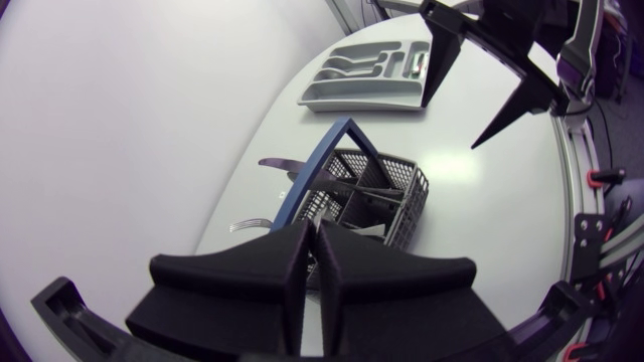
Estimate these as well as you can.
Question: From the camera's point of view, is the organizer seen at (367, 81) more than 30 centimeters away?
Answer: Yes.

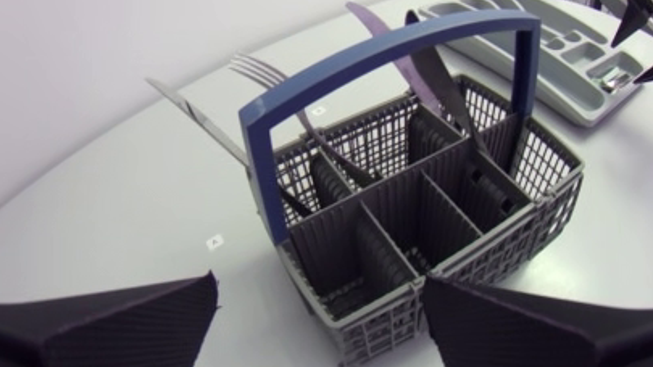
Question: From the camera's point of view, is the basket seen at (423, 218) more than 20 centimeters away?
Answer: Yes.

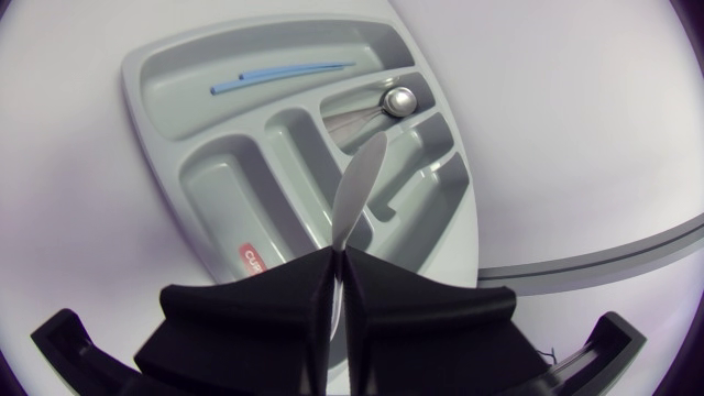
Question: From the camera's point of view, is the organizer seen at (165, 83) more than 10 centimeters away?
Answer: Yes.

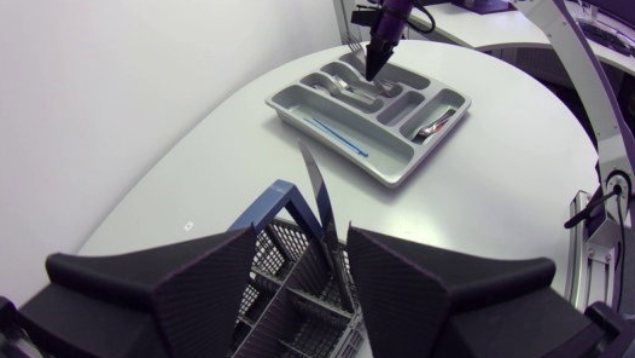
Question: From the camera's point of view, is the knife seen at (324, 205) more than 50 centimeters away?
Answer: No.

